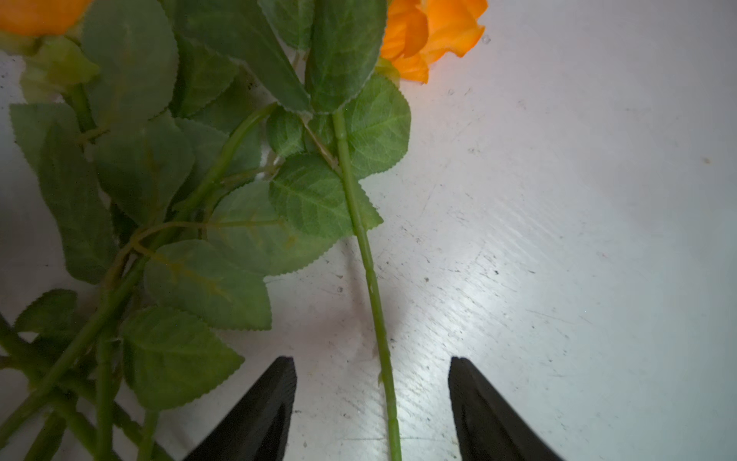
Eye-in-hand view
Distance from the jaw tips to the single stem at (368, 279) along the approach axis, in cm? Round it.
4

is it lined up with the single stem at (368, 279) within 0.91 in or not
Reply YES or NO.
YES

